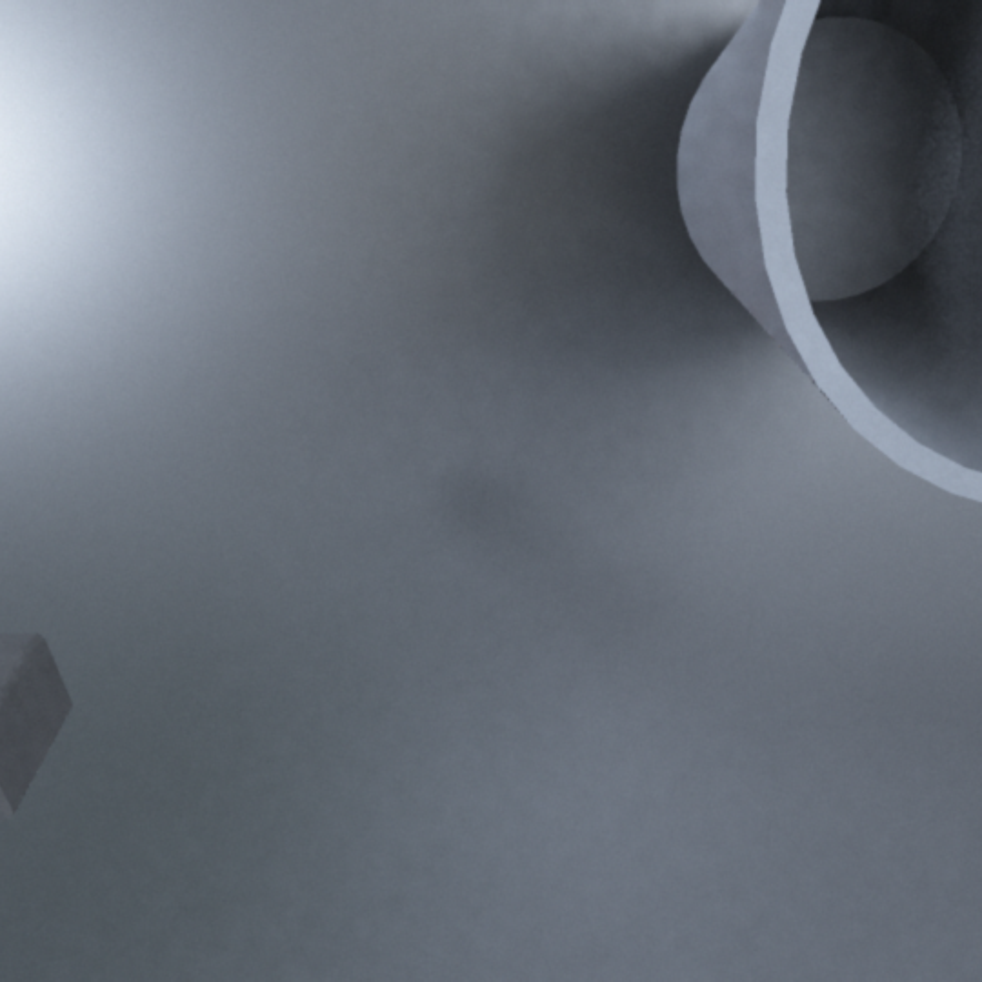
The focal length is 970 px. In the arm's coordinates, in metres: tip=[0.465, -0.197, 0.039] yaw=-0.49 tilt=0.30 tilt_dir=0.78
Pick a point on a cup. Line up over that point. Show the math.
Cup: at (962, 231)
Spot straight below the gripper: (512, 454)
Error right in the image ≈ 0.079 m
Error up in the image ≈ 0.039 m
Image right, in the arm's axes = (cos(yaw), sin(yaw)) = (cos(-0.49), sin(-0.49)) = (0.882, -0.471)
Image up, in the arm's axes = (-sin(yaw), cos(yaw)) = (0.471, 0.882)
Move = error right × image right + error up × image up = 0.079 × (0.882, -0.471) + 0.039 × (0.471, 0.882) = (0.088, -0.003) m
Goal = tip + move = (0.465, -0.197) + (0.088, -0.003) = (0.553, -0.200) m
Length of the move = √(0.088² + (-0.003)²) = 0.088 m
Lined up before the move (within 0.02 m)? 0.088 ≥ 0.02, so no
